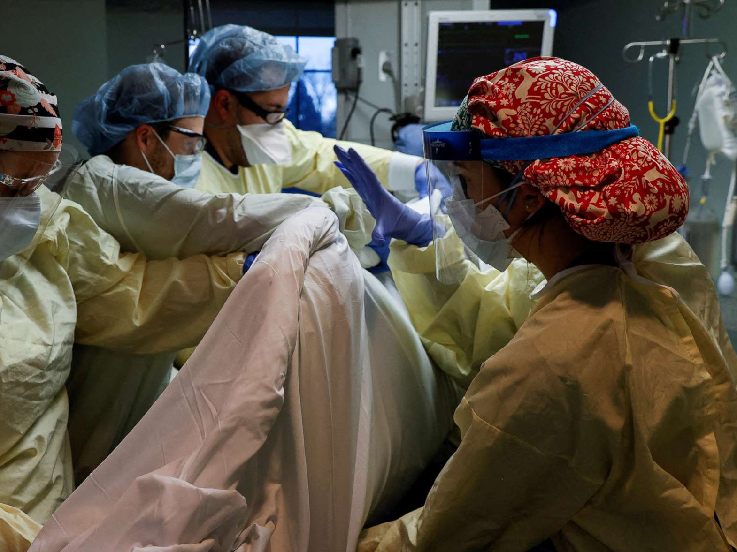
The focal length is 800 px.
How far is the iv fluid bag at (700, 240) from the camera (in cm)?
252.9
